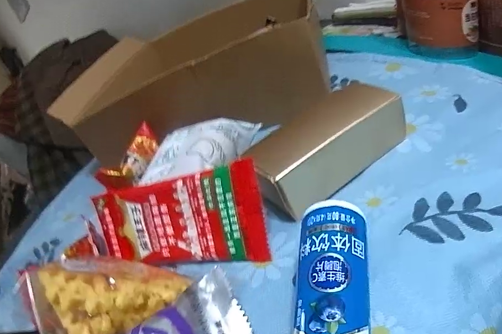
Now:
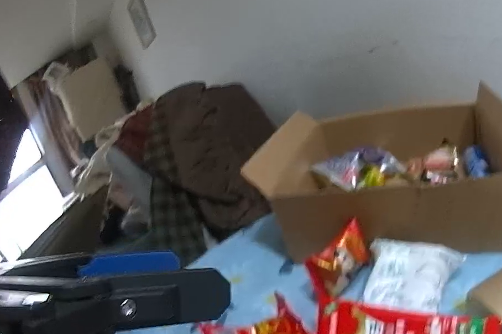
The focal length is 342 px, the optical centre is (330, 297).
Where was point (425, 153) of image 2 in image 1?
hidden
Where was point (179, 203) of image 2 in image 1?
[56, 161]
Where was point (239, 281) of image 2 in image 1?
[70, 215]
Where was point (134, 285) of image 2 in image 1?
moved
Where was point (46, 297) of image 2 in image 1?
moved
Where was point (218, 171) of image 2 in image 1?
hidden
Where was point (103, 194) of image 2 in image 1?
out of view
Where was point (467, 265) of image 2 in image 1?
hidden
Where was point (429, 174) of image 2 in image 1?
hidden
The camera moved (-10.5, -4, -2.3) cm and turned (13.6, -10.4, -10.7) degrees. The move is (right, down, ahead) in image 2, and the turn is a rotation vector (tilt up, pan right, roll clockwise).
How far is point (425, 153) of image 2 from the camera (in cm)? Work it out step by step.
Match in image 1: hidden, so can't triangulate
Estimated depth ≈ 46.4 cm
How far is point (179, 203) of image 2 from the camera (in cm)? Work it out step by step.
Match in image 1: (56, 161)
Lens distortion: too large to triangulate
Estimated depth ≈ 76.3 cm
